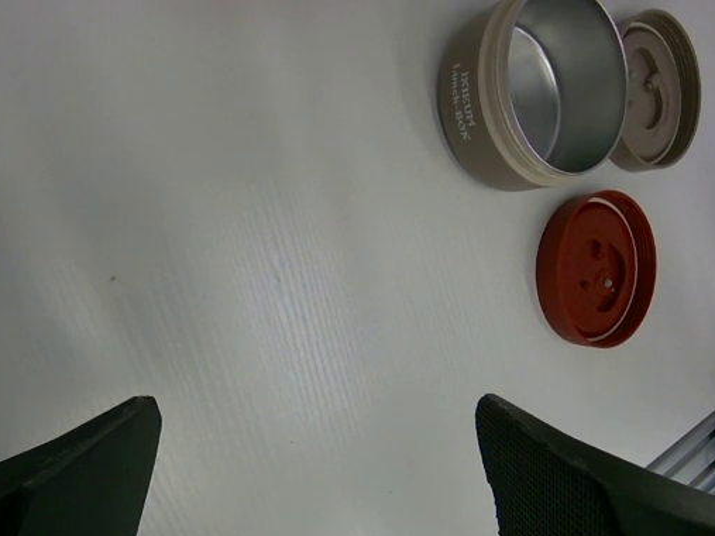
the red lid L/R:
right
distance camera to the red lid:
41.7 cm
